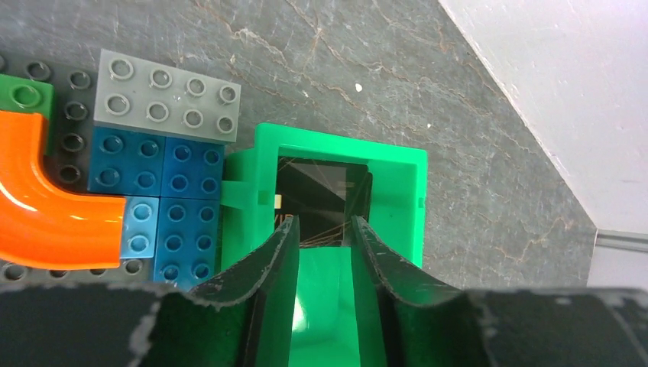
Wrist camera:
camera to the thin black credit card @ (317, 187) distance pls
It's roughly 0.22 m from the lens.
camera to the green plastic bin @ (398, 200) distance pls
It's roughly 0.23 m from the lens.
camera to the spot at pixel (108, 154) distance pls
It's roughly 0.16 m from the lens.
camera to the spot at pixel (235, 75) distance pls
It's roughly 0.22 m from the lens.
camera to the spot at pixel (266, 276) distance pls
It's roughly 0.08 m from the lens.
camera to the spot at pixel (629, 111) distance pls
It's roughly 0.39 m from the lens.
